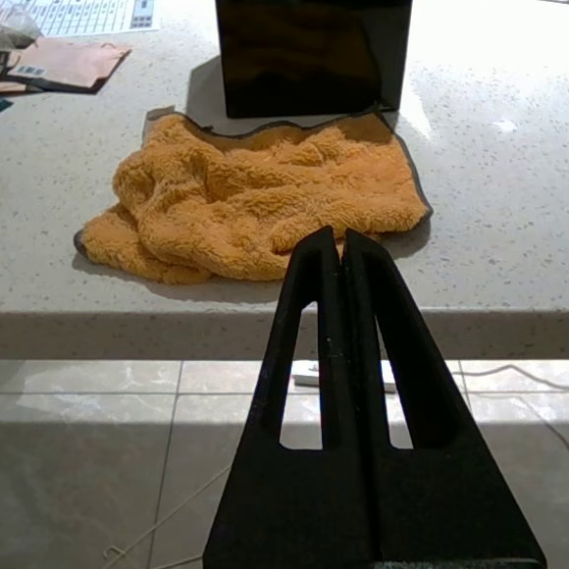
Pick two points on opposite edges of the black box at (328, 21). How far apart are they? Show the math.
Actual span ≈ 13.2 cm
Opposite edges: (218, 21), (409, 21)
Apparent span = 409 - 218 = 191 px
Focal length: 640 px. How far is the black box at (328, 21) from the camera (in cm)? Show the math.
Distance = focal length · actual span / apparent span = 640 · 13.2 / 191 = 44.2 cm
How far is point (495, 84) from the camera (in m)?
0.519
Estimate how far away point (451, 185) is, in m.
0.416
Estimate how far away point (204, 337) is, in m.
0.338
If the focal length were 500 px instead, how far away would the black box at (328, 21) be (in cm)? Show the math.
Distance = focal length · actual span / apparent span = 500 · 13.2 / 191 = 34.6 cm
